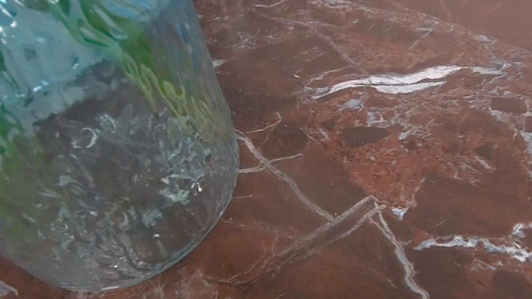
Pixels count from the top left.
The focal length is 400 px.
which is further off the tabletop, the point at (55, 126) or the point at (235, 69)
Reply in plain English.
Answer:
Of the point at (55, 126) and the point at (235, 69), the point at (55, 126) is higher.
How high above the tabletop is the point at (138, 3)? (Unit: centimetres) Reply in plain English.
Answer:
Measured up from the tabletop, the point at (138, 3) is at 10.9 centimeters.
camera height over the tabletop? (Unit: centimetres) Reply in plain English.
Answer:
The lens's height over the tabletop is 17.8 centimeters.
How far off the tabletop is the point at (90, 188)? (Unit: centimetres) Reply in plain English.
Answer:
Measured up from the tabletop, the point at (90, 188) is at 6.6 centimeters.
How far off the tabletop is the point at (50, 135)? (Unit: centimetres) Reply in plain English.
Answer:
The point at (50, 135) is 9.2 centimeters above the tabletop.
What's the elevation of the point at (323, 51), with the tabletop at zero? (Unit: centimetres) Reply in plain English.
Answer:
Measured up from the tabletop, the point at (323, 51) is at 0.0 centimeters.
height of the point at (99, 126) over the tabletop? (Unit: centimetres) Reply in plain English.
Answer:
Measured up from the tabletop, the point at (99, 126) is at 8.6 centimeters.
